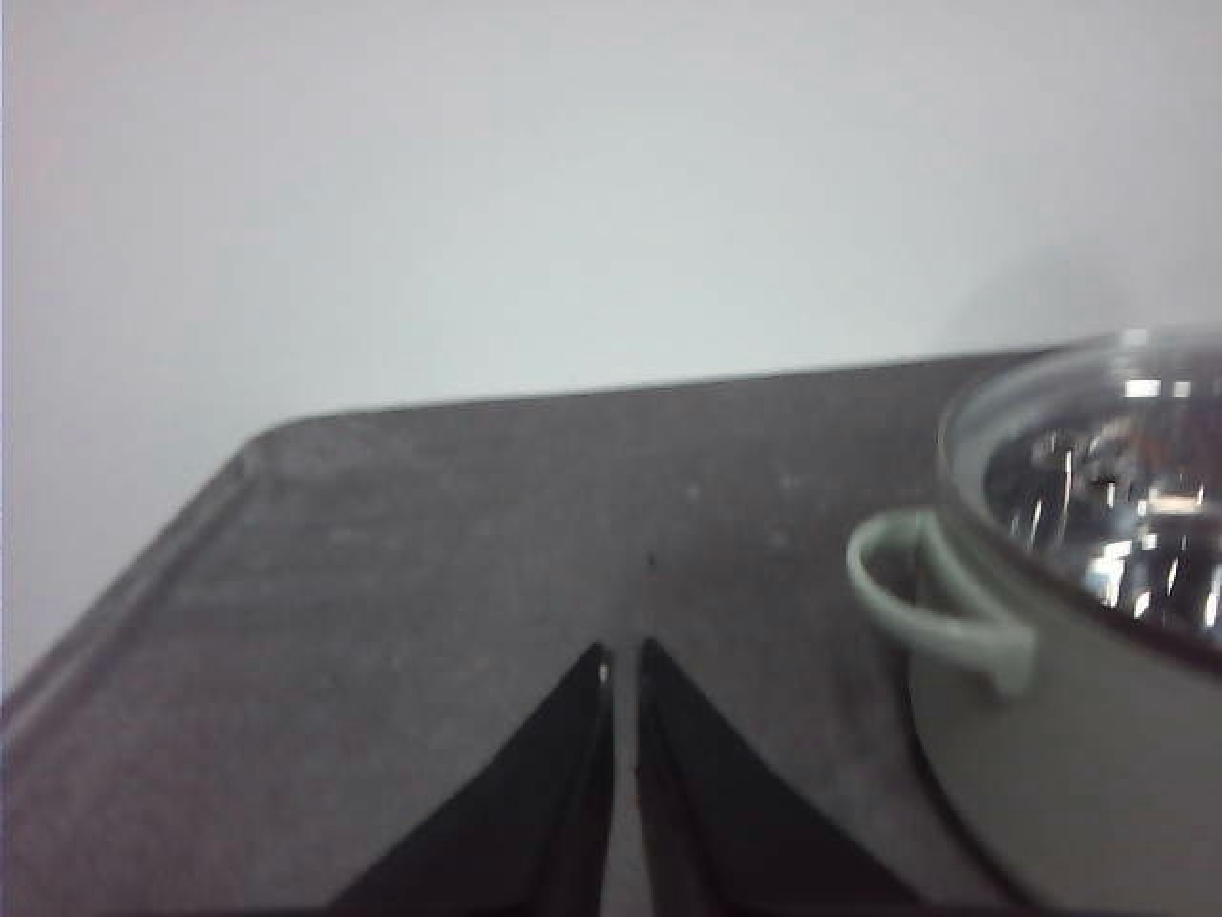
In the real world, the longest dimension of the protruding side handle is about 7 cm.
